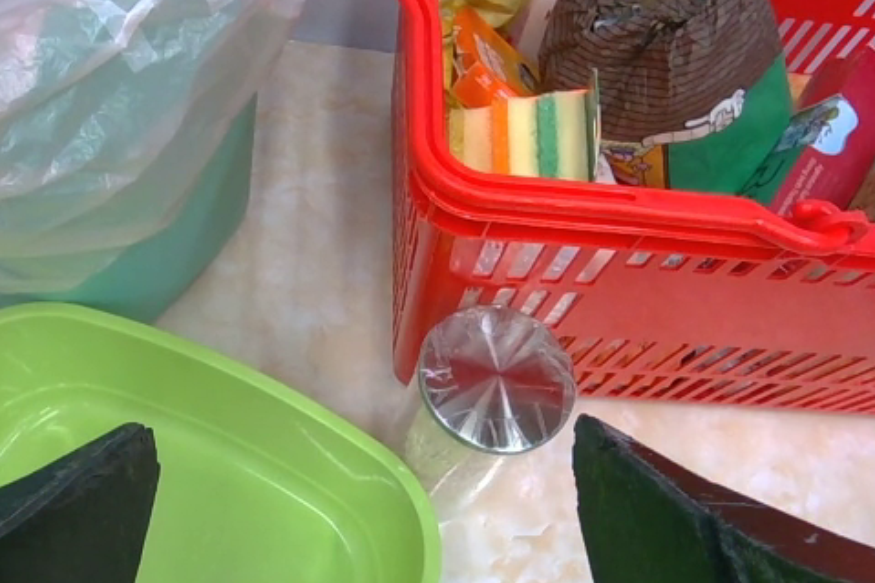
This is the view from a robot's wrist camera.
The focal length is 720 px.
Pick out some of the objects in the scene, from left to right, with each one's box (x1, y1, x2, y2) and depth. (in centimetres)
- clear glass cup: [396, 305, 575, 523]; 30.1 cm
- striped sponge: [449, 90, 597, 181]; 33.8 cm
- orange snack packet: [451, 7, 541, 108]; 41.6 cm

